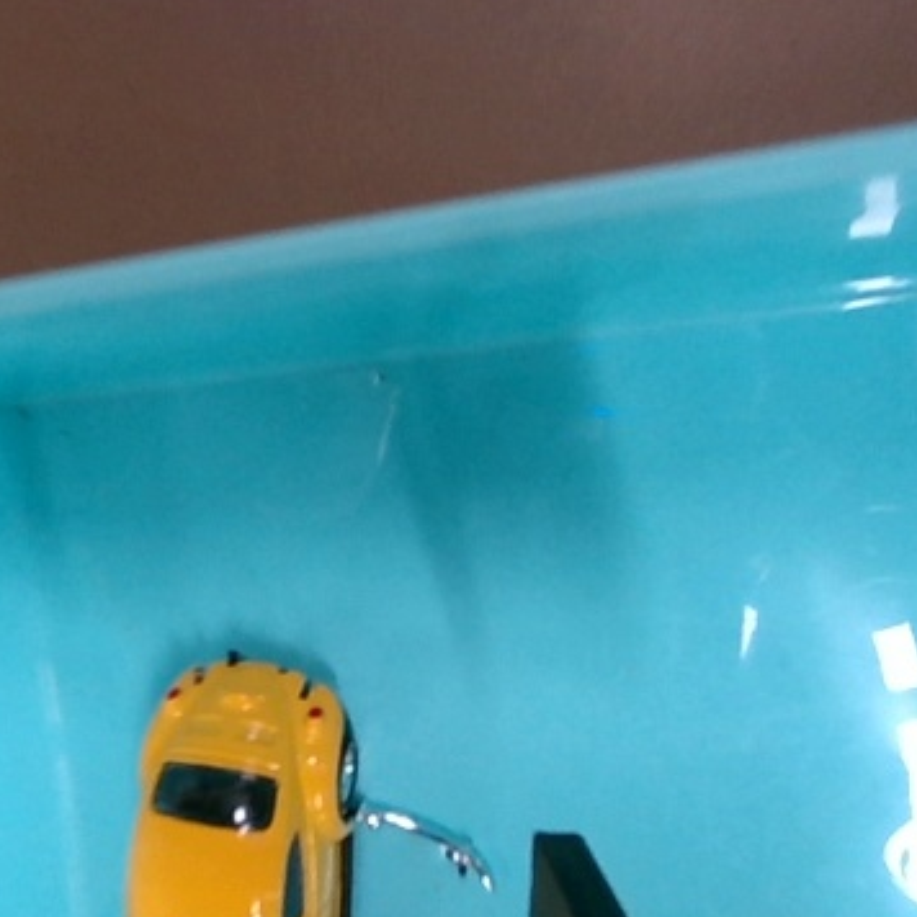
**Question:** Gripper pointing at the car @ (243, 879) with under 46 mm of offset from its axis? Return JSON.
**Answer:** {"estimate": true}

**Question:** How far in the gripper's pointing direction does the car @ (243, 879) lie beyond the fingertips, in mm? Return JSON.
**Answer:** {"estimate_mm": 39}

